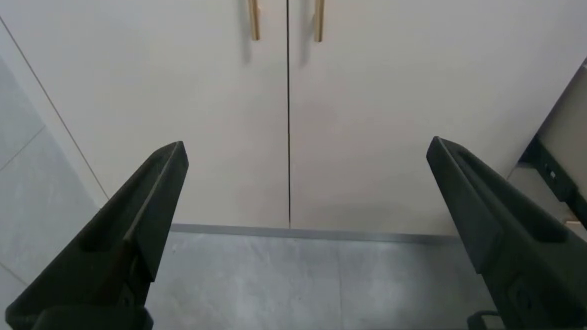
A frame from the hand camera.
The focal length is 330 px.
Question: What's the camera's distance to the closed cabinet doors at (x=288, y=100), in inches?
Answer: The camera is 21.5 in from the closed cabinet doors at (x=288, y=100).

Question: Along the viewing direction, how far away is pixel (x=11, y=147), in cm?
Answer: Estimated at 52.8 cm.

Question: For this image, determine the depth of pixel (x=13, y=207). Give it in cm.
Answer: Close to 53.8 cm.

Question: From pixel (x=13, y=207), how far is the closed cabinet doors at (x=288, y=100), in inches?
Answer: Just about 19.9 in.

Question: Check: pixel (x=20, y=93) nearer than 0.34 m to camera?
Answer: nope

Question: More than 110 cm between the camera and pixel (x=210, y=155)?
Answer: nope

